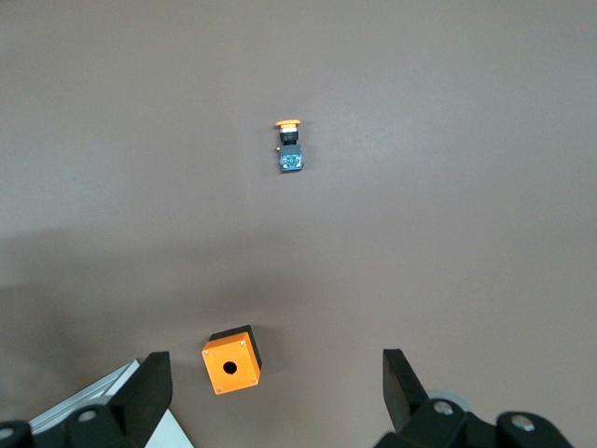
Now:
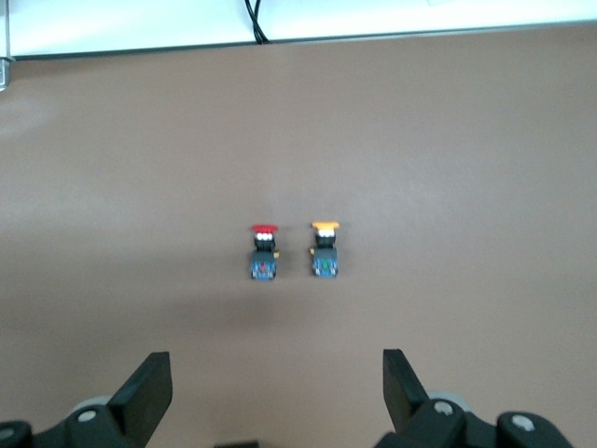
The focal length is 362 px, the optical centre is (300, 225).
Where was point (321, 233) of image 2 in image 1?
[284, 131]
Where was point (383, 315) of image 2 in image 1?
[348, 202]
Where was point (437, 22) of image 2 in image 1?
out of view
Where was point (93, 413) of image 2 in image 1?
on the gripper
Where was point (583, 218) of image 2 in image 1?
[519, 98]
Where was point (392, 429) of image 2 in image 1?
on the gripper
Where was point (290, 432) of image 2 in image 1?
[275, 314]
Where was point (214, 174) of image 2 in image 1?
[178, 85]
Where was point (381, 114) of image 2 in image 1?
[332, 12]
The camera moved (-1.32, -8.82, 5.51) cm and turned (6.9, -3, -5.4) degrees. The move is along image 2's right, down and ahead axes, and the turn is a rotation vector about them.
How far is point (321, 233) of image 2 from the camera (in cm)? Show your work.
Same point in image 1: (284, 131)
Lens distortion: small
With the camera's turn undone = (284, 131) rotated by (-6.9, 3, 5.4) degrees = (310, 176)
Parallax in y = 176 − 233 = -57 px
Pixels from centre = 176 − 225 = -49 px
Depth = (focal length × move down − pixels from centre × move ahead) / parallax = (362 × (-8.82) − (-49) × 5.51) / (-57) = (-3192.84 − (-269.99)) / (-57) = -2922.85 / (-57) = 51.3 cm
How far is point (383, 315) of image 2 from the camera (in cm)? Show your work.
Same point in image 1: (348, 202)
Lens distortion: small
With the camera's turn undone = (348, 202) rotated by (-6.9, 3, 5.4) degrees = (367, 251)
Parallax in y = 251 − 315 = -64 px
Pixels from centre = 251 − 225 = 26 px
Depth = (focal length × move down − pixels from centre × move ahead) / parallax = (362 × (-8.82) − 26 × 5.51) / (-64) = (-3192.84 − 143.26) / (-64) = -3336.1 / (-64) = 52.1 cm
